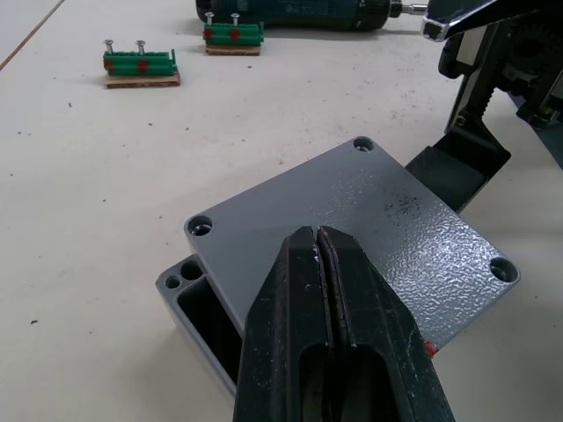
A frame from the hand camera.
Tell me the distance from the camera to the grey lid located at (377,224). Measure in m. Answer in JSON.
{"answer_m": 0.113}
Pick the farther one: pixel (177,96) or pixel (377,33). Answer in JSON.
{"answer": "pixel (377,33)"}
What is the direct line distance between the grey lid located at (377,224) and pixel (29,29) (m)? Answer in JSON.
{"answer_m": 0.320}
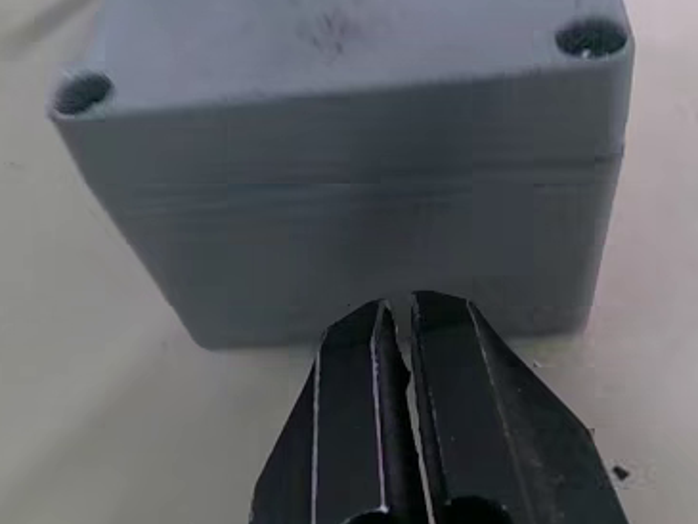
Tell me the distance from the camera to pixel (534,199). Measure in m. Answer in JSON.
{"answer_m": 0.093}
Pick the farther one: pixel (73,415) or pixel (427,261). Answer in JSON.
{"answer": "pixel (73,415)"}
What is the direct line distance between pixel (547,98) and pixel (534,199) (m)? Answer in JSON.
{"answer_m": 0.016}
